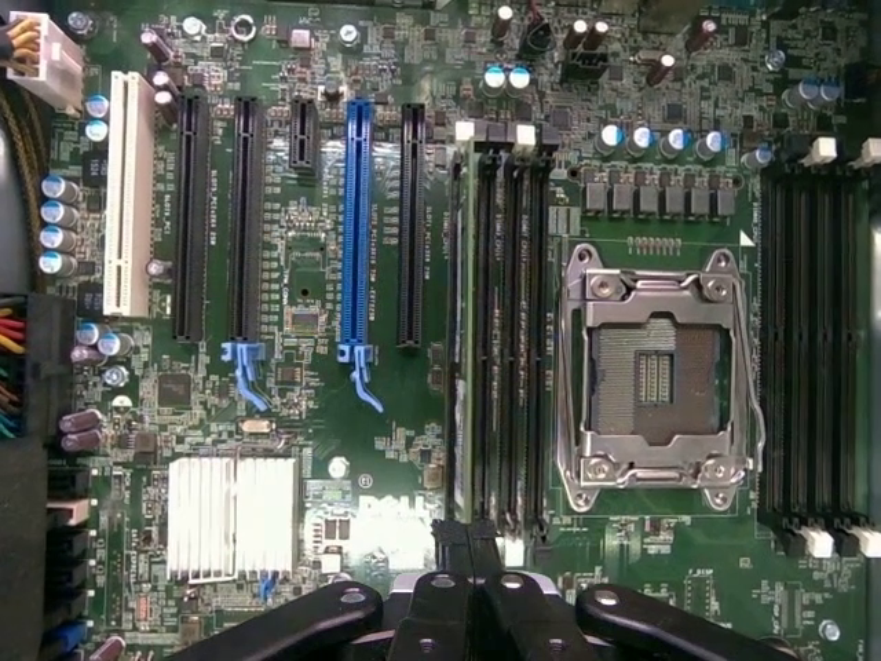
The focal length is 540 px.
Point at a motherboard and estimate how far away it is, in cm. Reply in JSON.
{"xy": [408, 265], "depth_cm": 20.8}
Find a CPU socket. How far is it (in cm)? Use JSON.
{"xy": [658, 409], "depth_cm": 21.2}
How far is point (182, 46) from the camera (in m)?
0.21
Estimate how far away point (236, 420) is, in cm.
20.5
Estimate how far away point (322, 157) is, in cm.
20.9
